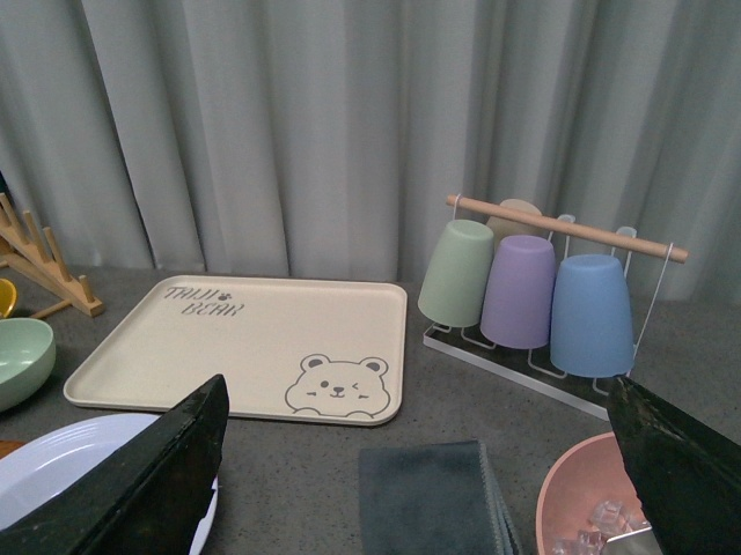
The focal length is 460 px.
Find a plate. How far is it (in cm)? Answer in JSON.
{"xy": [50, 463], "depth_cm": 40.7}
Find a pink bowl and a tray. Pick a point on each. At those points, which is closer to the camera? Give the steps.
Pink bowl: pixel (580, 474), depth ~ 33.8 cm
Tray: pixel (305, 349), depth ~ 58.0 cm
Depths: 33.8 < 58.0
Closer: pink bowl
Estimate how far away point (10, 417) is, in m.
0.487
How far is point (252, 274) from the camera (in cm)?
74.5
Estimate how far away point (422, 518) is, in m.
0.376
